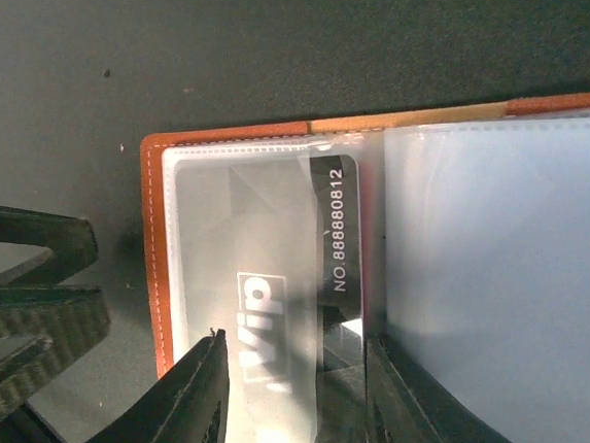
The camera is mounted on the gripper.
**Question:** the depth at the point at column 62, row 367? No need to be exact.
**Answer:** 102 mm

**Question:** depth of the point at column 62, row 143
No need to be exact.
**Answer:** 155 mm

**Question:** How far apart are the point at column 62, row 143 and the point at column 62, row 367 in real space, point to point? No need to be exact.
**Answer:** 92 mm

